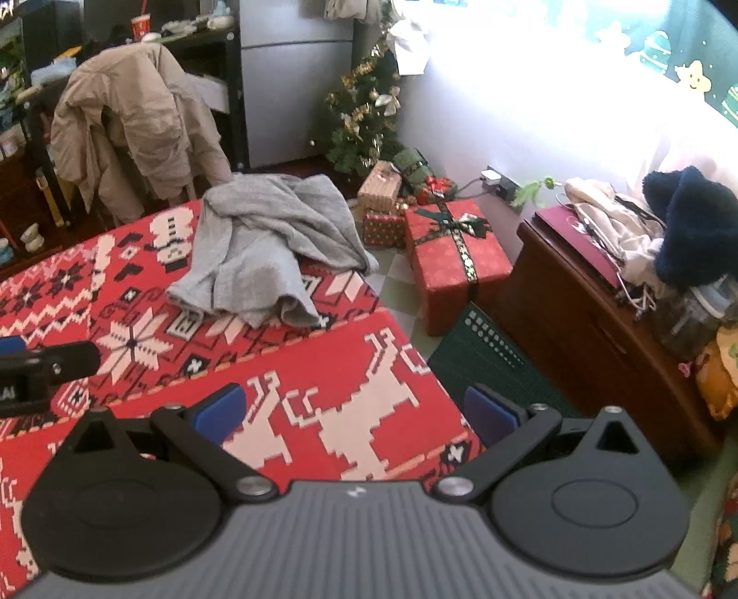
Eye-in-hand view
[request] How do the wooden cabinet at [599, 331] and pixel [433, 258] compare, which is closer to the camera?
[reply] the wooden cabinet at [599, 331]
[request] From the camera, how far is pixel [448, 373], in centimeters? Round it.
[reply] 73 cm
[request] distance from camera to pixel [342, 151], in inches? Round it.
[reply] 50 in
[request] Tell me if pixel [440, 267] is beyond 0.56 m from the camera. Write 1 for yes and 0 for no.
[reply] 1
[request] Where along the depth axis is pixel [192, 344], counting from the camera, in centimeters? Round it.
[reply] 31 cm
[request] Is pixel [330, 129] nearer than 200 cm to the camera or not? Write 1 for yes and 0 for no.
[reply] 1
